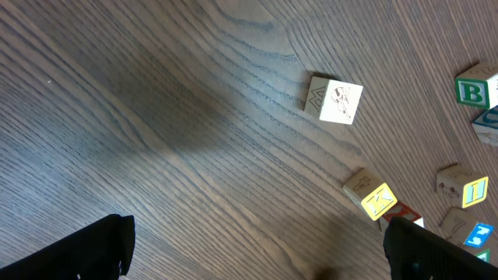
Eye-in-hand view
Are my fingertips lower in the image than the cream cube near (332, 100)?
Yes.
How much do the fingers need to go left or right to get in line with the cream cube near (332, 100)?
Estimate: 6.3 cm right.
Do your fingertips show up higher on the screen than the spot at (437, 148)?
No.
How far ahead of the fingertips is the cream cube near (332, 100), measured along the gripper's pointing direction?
The cream cube near (332, 100): 11.3 cm.
